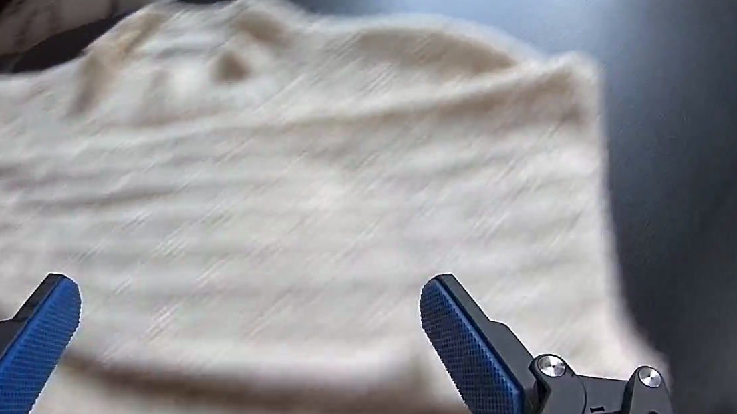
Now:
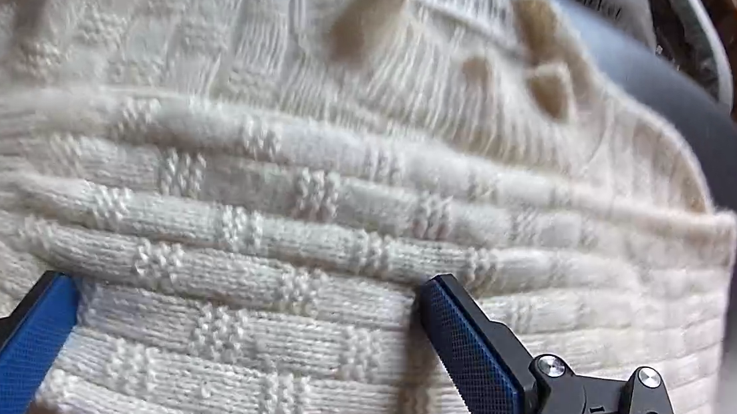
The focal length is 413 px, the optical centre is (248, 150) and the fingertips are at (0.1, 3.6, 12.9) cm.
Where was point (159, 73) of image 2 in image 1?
[5, 154]
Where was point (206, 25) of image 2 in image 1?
[30, 119]
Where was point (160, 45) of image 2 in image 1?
[9, 137]
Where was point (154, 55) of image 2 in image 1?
[6, 146]
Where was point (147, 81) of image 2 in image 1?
[0, 160]
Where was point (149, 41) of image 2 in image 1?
[5, 137]
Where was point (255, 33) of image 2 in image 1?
[51, 113]
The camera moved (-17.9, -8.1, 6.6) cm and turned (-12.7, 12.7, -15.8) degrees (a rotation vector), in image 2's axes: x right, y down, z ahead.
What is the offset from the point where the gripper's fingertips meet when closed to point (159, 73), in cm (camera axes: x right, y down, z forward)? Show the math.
Match in image 1: (5, 154)
Lens distortion: too large to triangulate
Depth ≈ 14.5 cm
Right of the camera = (x − centre x) × depth / focal length = (159 − 248) × 14.5 / 413 = -3.1 cm
Down from the camera = (y − centre y) × depth / focal length = (73 − 150) × 14.5 / 413 = -2.7 cm
From the fingertips = (right, down, depth) − fingertips = (-3.1, -2.7, 14.5) − (0.1, 3.6, 12.9) = (-3.2, -6.3, 1.6) cm
Would the fingertips close on that exact spot? no
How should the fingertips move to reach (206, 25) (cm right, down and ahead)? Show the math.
Match in image 1: (30, 119)
Lens distortion: too large to triangulate
Depth ≈ 15.6 cm
Right of the camera ≈ -1.6 cm
Down from the camera ≈ -4.9 cm
From the fingertips = (right, down, depth) − fingertips = (-1.6, -4.9, 15.6) − (0.1, 3.6, 12.9) = (-1.7, -8.5, 2.7) cm
Would the fingertips close on that exact spot? no
